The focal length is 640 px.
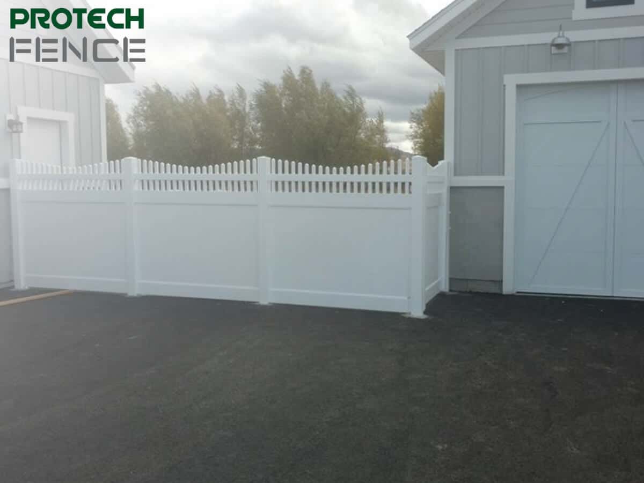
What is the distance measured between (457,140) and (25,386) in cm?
615

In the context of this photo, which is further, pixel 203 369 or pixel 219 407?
pixel 203 369

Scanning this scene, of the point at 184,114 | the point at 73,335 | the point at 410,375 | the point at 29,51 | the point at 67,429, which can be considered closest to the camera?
the point at 67,429

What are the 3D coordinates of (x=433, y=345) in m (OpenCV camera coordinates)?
(1.04, 0.97, 5.96)

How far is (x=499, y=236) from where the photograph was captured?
864 centimetres

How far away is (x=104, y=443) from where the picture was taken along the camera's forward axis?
149 inches

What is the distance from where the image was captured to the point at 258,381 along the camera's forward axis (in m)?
4.93

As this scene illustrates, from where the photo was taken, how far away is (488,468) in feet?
11.2

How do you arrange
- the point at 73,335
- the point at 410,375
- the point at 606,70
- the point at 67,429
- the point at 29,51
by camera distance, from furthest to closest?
1. the point at 29,51
2. the point at 606,70
3. the point at 73,335
4. the point at 410,375
5. the point at 67,429

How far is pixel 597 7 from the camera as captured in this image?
8000 millimetres

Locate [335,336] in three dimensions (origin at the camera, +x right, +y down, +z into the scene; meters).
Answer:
(0.13, 0.93, 6.29)

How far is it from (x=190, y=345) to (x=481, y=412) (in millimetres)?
2884

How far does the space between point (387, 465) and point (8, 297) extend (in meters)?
6.83

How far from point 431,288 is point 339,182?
1819mm

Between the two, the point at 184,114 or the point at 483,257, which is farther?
the point at 184,114

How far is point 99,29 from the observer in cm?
1057

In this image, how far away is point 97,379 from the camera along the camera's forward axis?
16.4ft

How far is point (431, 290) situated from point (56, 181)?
538 cm

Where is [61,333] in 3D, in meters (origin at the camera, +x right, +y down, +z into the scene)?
(-2.65, 0.94, 6.50)

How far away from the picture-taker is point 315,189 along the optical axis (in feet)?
25.1

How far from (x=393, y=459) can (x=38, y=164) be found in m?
7.56

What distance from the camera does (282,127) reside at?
133ft

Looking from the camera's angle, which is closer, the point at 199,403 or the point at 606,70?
the point at 199,403
